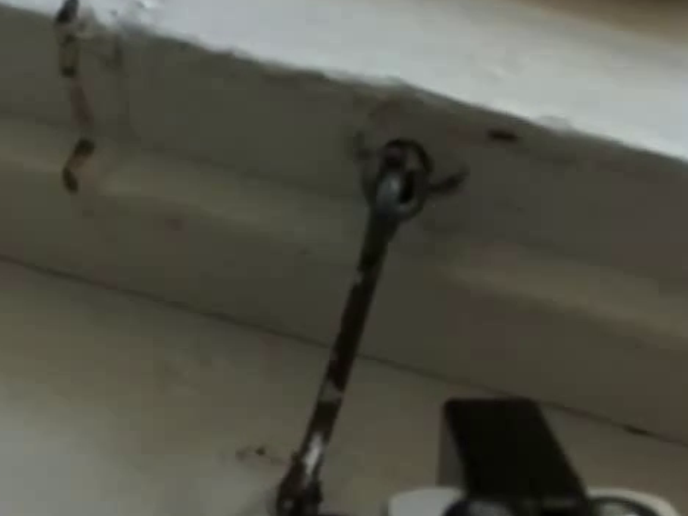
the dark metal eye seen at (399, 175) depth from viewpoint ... 18 centimeters
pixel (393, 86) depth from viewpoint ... 17 centimeters
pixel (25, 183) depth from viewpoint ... 20 centimeters
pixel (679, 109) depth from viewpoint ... 17 centimeters
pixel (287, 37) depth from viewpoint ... 18 centimeters
